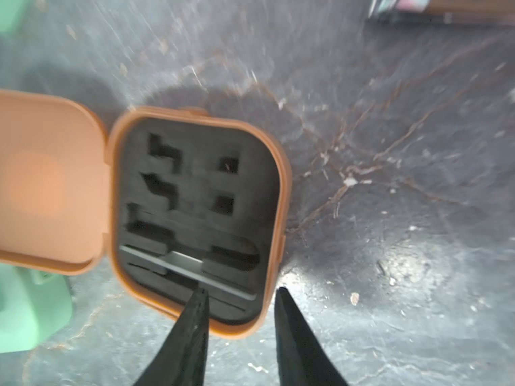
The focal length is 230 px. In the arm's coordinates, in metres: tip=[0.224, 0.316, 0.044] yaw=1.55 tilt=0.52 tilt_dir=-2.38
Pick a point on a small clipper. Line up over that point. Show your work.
Small clipper: pixel (494, 2)
Spot straight below the gripper: (261, 279)
Gap right in the image: about 0.083 m
Gap up in the image: about 0.111 m
Image right, in the arm's axes = (cos(yaw), sin(yaw)) = (cos(1.55), sin(1.55)) = (0.021, 1.000)
Image up, in the arm's axes = (-sin(yaw), cos(yaw)) = (-1.000, 0.021)
Move = gap right * image right + gap up * image up = 0.083 * (0.021, 1.000) + 0.111 * (-1.000, 0.021) = (-0.109, 0.085) m
New position = tip + move = (0.224, 0.316) + (-0.109, 0.085) = (0.115, 0.401) m
Length of the move = sqrt((-0.109)^2 + 0.085^2) = 0.138 m
Lined up before moving (within 0.02 m)? 0.138 >= 0.02, so no
